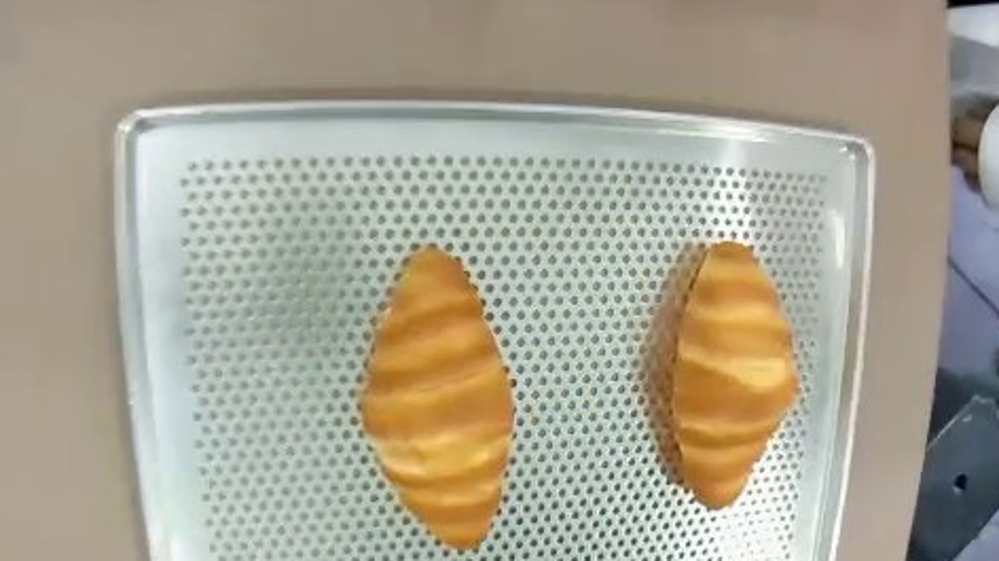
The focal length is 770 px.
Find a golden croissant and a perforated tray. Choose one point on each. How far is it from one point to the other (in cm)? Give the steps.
Golden croissant: pixel (439, 411), depth: about 33.9 cm
Perforated tray: pixel (269, 221), depth: about 34.5 cm
Offset in the image plane: about 12.0 cm
Depth offset = 34.5 - 33.9 = 0.6 cm
Total distance = sqrt(offset in the image plane^2 + depth offset^2) = sqrt(12.0^2 + 0.6^2) = 12.0 cm
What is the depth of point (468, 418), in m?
0.341
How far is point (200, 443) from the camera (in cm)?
36.0
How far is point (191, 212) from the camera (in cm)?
33.5
